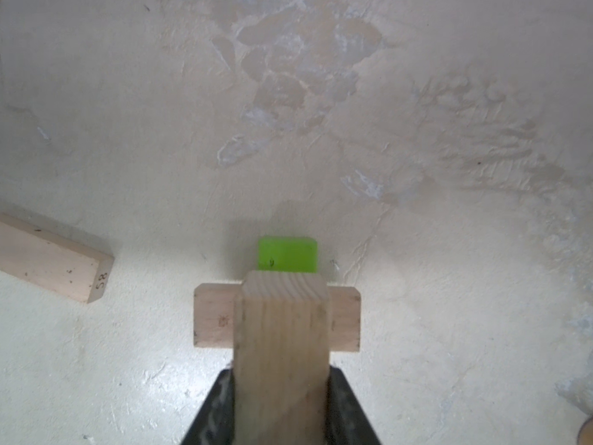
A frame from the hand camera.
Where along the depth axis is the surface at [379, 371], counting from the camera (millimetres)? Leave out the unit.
177
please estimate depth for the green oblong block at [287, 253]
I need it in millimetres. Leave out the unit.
143
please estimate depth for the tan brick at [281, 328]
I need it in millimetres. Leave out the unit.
85
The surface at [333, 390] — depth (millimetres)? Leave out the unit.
83
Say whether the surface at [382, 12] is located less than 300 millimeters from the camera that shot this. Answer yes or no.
yes
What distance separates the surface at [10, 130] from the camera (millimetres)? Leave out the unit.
164
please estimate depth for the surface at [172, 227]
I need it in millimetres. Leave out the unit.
169
